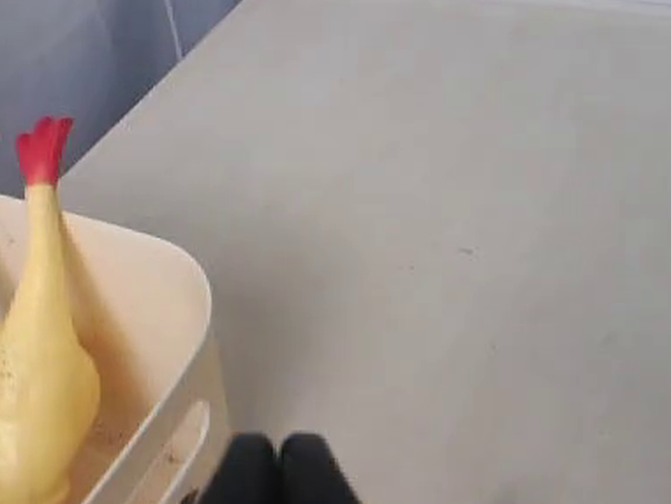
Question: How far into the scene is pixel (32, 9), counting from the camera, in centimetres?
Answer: 73.6 cm

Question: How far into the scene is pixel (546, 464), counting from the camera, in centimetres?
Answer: 44.2 cm

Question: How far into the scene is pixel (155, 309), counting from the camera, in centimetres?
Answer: 39.1 cm

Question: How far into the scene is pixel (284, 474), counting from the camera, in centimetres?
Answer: 10.2 cm

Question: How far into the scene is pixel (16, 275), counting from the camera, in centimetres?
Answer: 41.3 cm

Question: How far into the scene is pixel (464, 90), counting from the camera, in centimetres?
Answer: 70.6 cm

